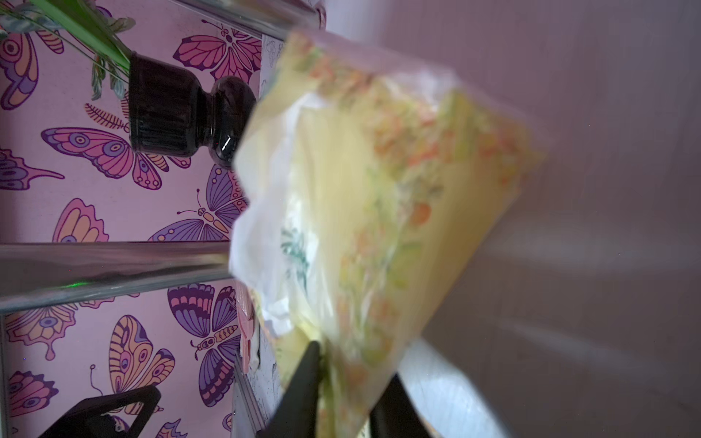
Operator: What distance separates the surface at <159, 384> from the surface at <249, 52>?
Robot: approximately 72.1 cm
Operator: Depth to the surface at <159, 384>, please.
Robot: approximately 55.4 cm
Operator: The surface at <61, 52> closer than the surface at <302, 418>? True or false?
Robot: false
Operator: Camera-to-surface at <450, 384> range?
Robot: approximately 9.2 cm
